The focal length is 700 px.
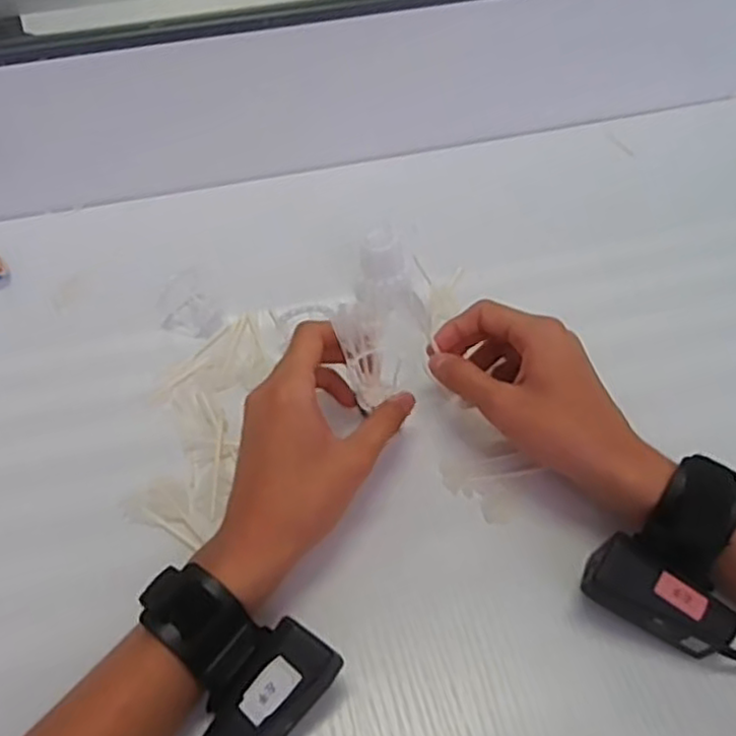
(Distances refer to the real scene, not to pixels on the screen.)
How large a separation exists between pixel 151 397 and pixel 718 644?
35.5cm

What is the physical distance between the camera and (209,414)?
455mm

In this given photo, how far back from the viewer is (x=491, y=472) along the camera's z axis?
43.0 cm

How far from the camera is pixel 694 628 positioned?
341 mm

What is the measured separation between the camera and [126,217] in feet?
1.93

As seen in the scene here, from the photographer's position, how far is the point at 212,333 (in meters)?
0.51

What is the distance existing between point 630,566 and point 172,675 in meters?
0.22

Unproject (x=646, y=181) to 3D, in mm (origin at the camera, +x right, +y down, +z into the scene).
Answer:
(261, -175, 651)

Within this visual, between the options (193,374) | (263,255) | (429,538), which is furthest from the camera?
(263,255)

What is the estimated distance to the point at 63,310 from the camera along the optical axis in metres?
0.53

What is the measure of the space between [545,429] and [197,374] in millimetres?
237

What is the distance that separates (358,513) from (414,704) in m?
0.11

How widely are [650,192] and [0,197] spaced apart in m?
0.60

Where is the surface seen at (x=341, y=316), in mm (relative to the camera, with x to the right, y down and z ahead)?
(-15, -30, 408)

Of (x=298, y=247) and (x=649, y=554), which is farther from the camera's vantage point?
(x=298, y=247)

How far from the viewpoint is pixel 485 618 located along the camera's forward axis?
14.91 inches

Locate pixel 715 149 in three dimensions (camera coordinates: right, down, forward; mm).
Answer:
(324, -204, 648)

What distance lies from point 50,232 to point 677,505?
50.0cm

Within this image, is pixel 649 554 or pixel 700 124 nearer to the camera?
pixel 649 554

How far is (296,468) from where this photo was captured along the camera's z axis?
36.1cm

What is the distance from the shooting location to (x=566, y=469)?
37.8 cm

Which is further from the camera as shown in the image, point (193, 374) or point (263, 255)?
point (263, 255)

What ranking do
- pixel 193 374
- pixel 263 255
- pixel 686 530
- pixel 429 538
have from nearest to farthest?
pixel 686 530 < pixel 429 538 < pixel 193 374 < pixel 263 255
